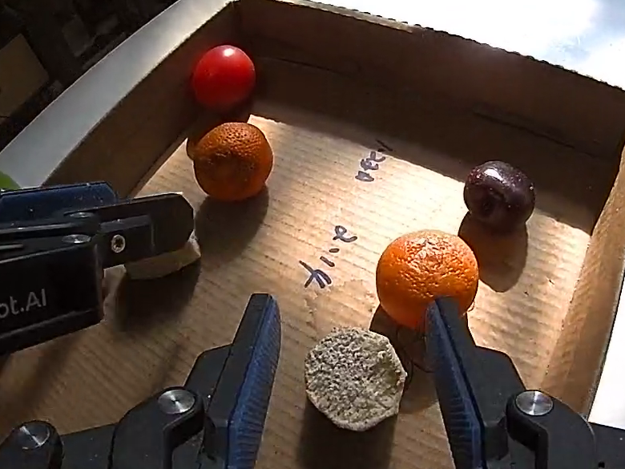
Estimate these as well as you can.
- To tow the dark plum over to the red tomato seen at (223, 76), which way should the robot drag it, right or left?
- Left.
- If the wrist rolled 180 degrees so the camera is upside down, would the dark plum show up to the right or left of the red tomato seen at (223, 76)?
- Left.
